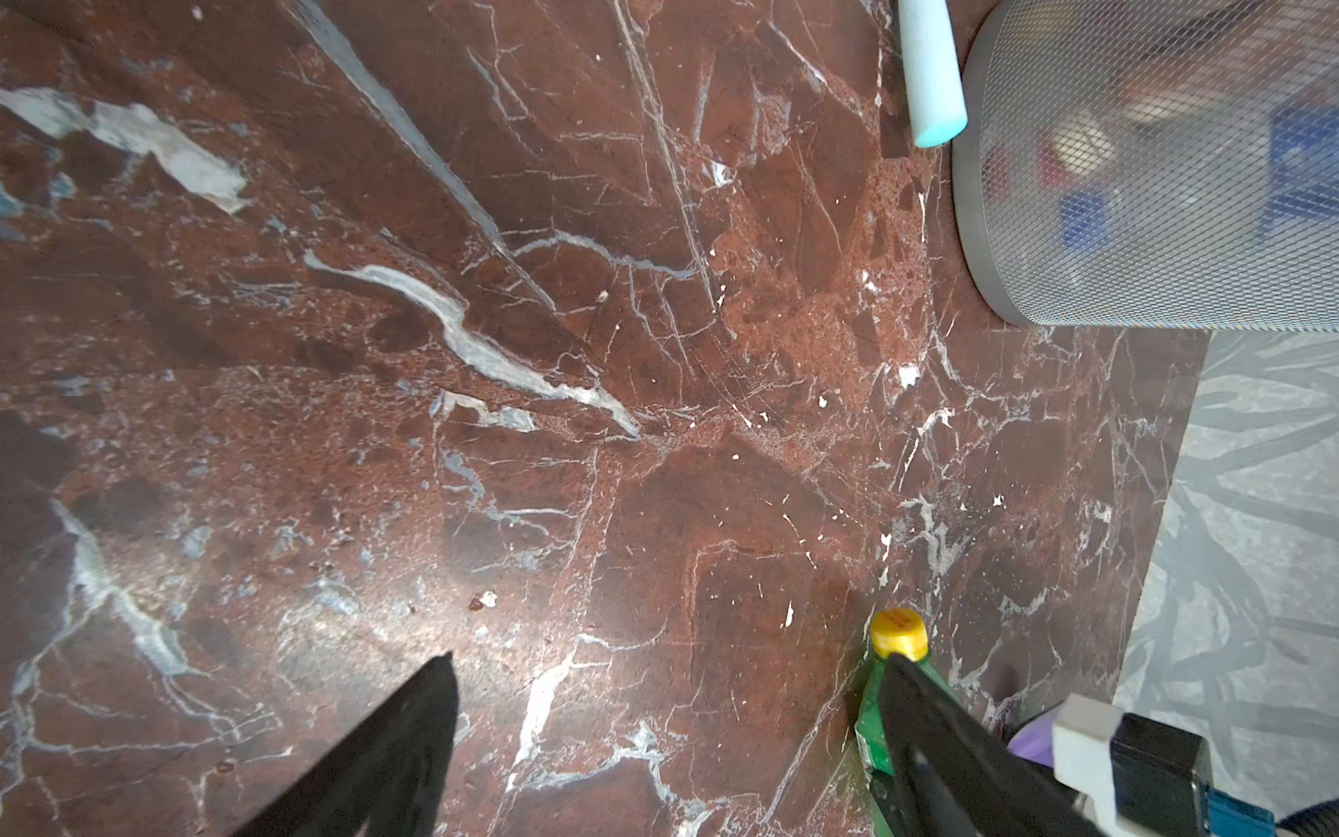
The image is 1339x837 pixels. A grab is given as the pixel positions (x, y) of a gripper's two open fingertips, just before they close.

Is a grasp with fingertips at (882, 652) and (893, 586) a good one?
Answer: Yes

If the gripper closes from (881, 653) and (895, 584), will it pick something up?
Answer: Yes

